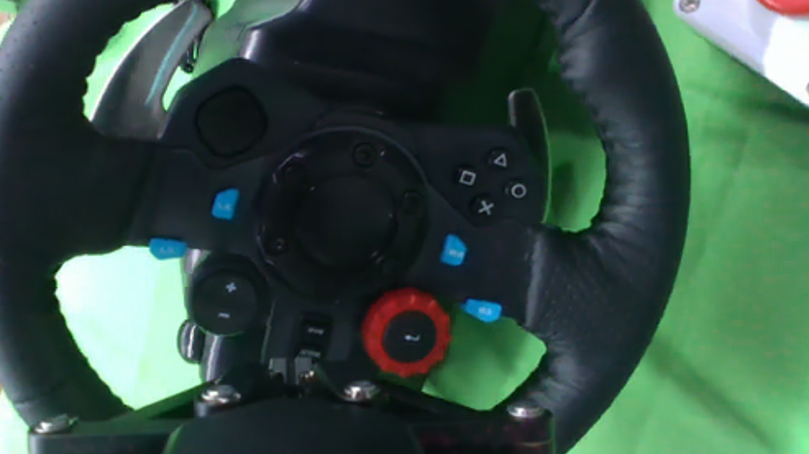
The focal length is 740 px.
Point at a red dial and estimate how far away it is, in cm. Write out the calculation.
Position in the image: (406, 331)
Opposite edges: (375, 360), (438, 305)
Span in the image = √((438 - 375)² + (360 - 305)²) = 84 px
Actual span ≈ 3.4 cm
Distance = focal length × actual span / span in the image = 740 × 3.4 / 84 = 30.0 cm
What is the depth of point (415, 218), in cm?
29.6
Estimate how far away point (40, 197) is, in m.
0.256
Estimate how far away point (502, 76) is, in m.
0.363
